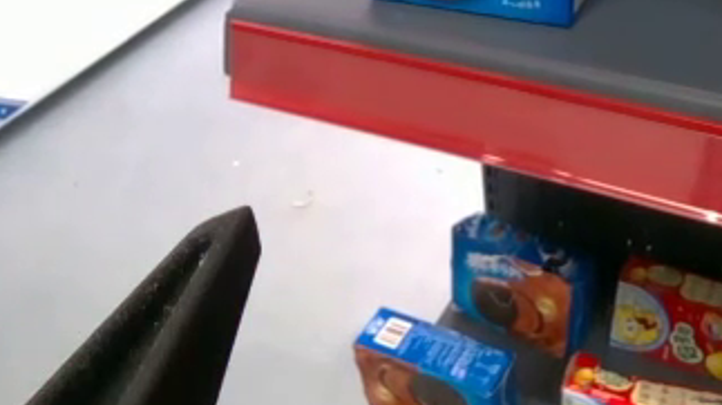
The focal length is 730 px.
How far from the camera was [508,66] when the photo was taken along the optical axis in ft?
1.046

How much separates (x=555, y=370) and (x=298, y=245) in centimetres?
103.4

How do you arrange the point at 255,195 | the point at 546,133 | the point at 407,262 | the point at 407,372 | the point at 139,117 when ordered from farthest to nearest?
the point at 139,117
the point at 255,195
the point at 407,262
the point at 407,372
the point at 546,133

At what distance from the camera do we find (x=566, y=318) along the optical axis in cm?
63.1

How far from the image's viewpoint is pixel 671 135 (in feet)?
0.925

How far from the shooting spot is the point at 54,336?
1.555 metres

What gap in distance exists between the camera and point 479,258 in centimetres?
66.7

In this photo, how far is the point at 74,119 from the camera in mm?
2124

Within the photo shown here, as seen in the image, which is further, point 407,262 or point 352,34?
point 407,262

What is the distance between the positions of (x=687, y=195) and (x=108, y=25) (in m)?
2.266

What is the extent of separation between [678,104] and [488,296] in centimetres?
42.3

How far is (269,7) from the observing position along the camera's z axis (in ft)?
1.261

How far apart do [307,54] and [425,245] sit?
1.210m

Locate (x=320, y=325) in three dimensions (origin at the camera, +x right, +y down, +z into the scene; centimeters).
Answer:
(-7.3, 24.3, 145.4)

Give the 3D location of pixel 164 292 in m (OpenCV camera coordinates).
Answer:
(-0.028, 0.013, 0.110)

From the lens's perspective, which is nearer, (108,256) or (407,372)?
(407,372)

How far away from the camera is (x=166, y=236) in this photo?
1.714 meters

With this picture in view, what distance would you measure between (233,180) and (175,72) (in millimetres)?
538

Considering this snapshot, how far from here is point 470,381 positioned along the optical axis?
55.7 cm

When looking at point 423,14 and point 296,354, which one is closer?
point 423,14

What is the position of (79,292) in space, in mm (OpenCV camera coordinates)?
(-581, 194, 1641)

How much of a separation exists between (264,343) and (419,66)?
117.8 centimetres

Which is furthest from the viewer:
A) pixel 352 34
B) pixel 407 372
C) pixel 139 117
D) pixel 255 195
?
pixel 139 117
